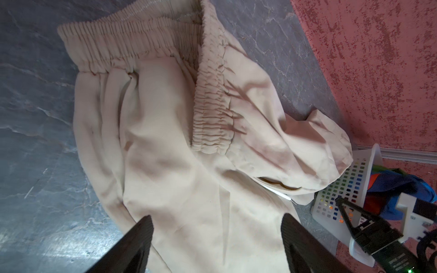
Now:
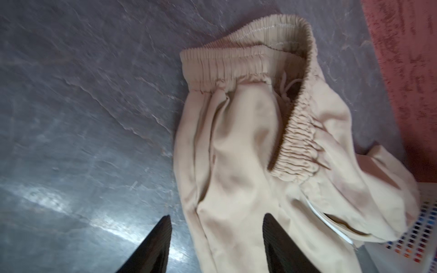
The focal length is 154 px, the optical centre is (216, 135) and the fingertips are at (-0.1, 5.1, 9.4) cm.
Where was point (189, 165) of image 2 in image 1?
[99, 157]
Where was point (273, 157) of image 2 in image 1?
[190, 132]
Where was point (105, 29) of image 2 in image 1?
out of view
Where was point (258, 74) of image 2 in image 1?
[163, 49]
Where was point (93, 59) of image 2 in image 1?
out of view
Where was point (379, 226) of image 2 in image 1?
[304, 178]
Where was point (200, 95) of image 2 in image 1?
[91, 77]
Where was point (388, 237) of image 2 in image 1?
[314, 187]
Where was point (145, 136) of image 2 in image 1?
[33, 133]
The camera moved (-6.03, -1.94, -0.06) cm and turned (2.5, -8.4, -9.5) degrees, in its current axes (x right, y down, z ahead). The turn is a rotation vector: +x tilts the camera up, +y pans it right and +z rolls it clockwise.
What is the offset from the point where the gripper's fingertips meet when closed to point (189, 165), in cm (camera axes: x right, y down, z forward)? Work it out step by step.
Same point in image 1: (99, 157)
Lens distortion: small
Without the rotation = (99, 157) rotated by (-2.5, 8.4, 9.5) degrees = (128, 145)
Disparity in x = 128 - 189 = -61 px
Pixels from centre = 128 - 216 = -88 px
Depth = (focal length * move right - pixels from centre * move ahead) / disparity = (154 * (-6.03) - (-88) * (-0.06)) / (-61) = (-928.62 - 5.28) / (-61) = -933.9 / (-61) = 15.3 cm
Right of the camera ≈ -2.7 cm
Down from the camera ≈ 2.8 cm
Offset = (right, down, depth) - fingertips = (-2.7, 2.8, 15.3) - (-0.1, 5.1, 9.4) = (-2.6, -2.3, 5.9) cm
Between the fingers? no
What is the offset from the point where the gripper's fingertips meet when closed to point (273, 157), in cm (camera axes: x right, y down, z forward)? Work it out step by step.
Same point in image 1: (190, 132)
Lens distortion: small
Without the rotation = (190, 132) rotated by (-2.5, 8.4, 9.5) degrees = (213, 136)
Disparity in x = 213 - 273 = -60 px
Pixels from centre = 213 - 216 = -3 px
Depth = (focal length * move right - pixels from centre * move ahead) / disparity = (154 * (-6.03) - (-3) * (-0.06)) / (-60) = (-928.62 - 0.18) / (-60) = -928.8 / (-60) = 15.5 cm
Right of the camera = (x - centre x) * depth / focal length = (273 - 216) * 15.5 / 154 = 5.7 cm
Down from the camera = (y - centre y) * depth / focal length = (157 - 135) * 15.5 / 154 = 2.2 cm
Offset = (right, down, depth) - fingertips = (5.7, 2.2, 15.5) - (-0.1, 5.1, 9.4) = (5.8, -2.9, 6.1) cm
Between the fingers? no
